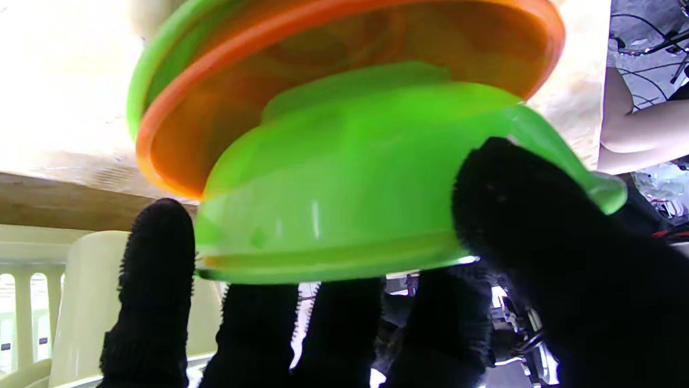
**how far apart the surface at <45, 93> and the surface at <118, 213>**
About 0.199 metres

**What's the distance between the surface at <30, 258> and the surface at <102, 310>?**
About 0.078 metres

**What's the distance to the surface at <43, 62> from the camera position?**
About 0.169 metres

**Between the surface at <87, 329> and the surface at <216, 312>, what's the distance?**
About 0.088 metres

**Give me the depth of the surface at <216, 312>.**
About 0.276 metres

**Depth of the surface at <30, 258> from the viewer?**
About 0.243 metres

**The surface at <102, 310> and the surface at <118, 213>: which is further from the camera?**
The surface at <118, 213>

